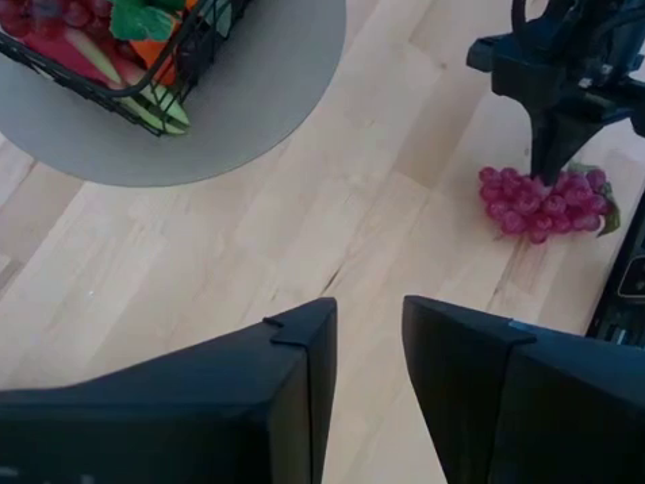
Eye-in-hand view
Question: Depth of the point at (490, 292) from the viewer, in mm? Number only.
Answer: 409

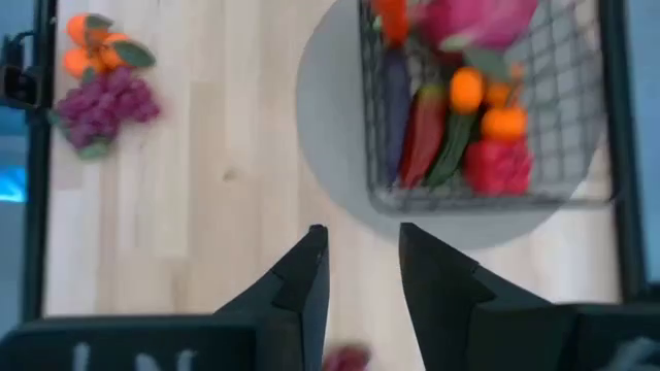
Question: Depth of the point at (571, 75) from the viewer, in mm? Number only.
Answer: 411

